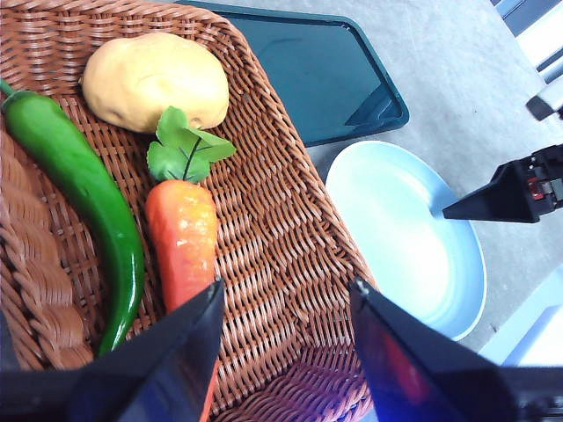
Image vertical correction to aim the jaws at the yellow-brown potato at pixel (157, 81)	Up
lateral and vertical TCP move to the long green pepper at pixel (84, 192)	Left 11.2 cm; up 0.4 cm
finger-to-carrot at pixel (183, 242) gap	11.7 cm
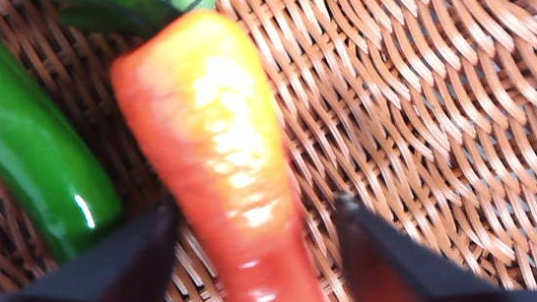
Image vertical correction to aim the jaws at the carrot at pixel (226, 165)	Up
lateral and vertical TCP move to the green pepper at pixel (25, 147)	Left 6.1 cm; up 2.3 cm
